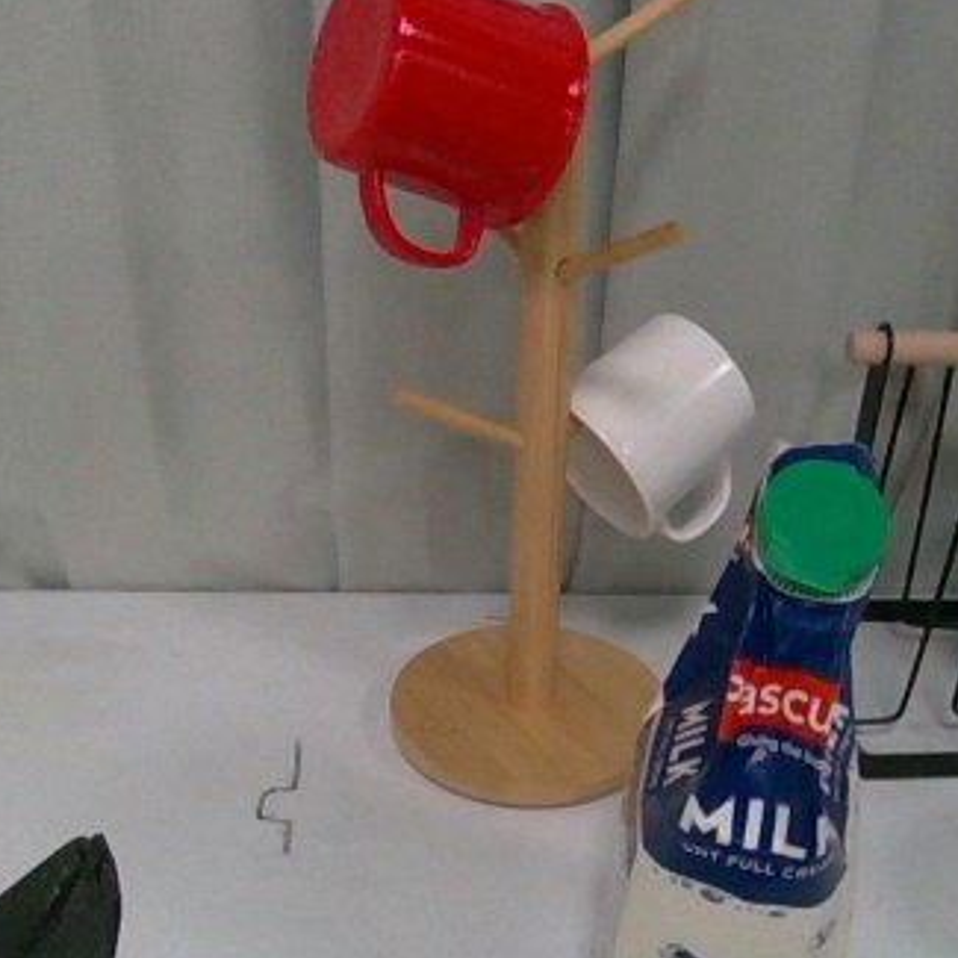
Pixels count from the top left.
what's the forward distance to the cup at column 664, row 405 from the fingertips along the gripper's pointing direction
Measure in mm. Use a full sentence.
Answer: Along the gripper's pointing direction, the cup at column 664, row 405 lies ahead of the fingertips by 364 millimetres.
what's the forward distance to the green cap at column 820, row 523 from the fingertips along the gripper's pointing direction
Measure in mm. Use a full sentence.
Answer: Along the gripper's pointing direction, the green cap at column 820, row 523 lies ahead of the fingertips by 164 millimetres.
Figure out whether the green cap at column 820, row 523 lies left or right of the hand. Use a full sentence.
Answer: With respect to the fingers, the green cap at column 820, row 523 is located on the right.
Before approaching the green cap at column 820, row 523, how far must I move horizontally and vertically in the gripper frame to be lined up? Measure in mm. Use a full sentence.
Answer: The alignment correction needed for the green cap at column 820, row 523 in the tool frame is 71 millimetres to the right and 49 millimetres down.
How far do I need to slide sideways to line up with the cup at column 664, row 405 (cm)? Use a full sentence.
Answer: Lining my fingers up with the cup at column 664, row 405 takes a sideways move of 6.8 centimetres to the right.
